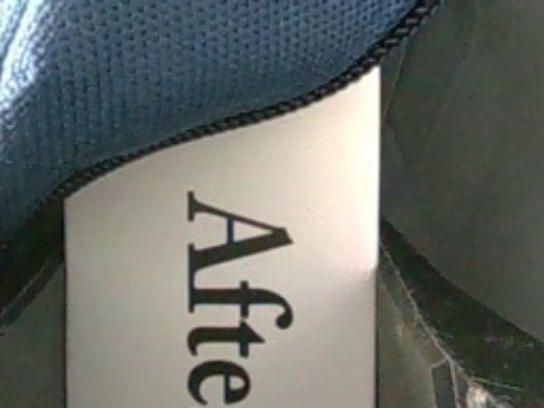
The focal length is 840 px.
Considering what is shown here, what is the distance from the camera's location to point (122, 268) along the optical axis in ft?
0.367

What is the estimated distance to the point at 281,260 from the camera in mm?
114

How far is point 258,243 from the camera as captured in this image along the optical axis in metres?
0.117

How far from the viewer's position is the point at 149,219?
112 millimetres

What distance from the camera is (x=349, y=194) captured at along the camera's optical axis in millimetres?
114

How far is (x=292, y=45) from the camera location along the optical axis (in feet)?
0.316

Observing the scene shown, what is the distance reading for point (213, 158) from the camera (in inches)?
4.37

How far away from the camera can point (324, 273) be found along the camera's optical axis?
11.5 cm

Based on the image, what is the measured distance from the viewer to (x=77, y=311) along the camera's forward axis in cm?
11.0

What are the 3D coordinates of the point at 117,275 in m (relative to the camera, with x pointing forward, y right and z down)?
(0.112, -0.020, 0.009)

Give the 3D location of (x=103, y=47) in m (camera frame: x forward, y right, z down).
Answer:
(0.087, -0.018, -0.017)
